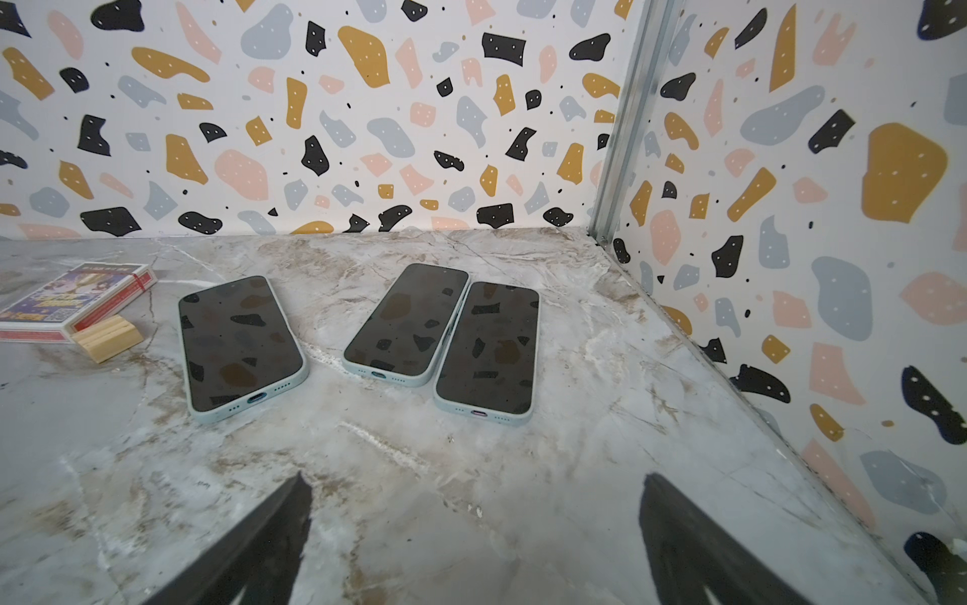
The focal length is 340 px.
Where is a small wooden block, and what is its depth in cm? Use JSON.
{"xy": [112, 335], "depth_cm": 26.3}
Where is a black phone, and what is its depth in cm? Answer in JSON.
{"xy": [246, 364], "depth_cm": 25.3}
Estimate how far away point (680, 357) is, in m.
0.300
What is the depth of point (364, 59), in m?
0.385
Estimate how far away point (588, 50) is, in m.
0.415
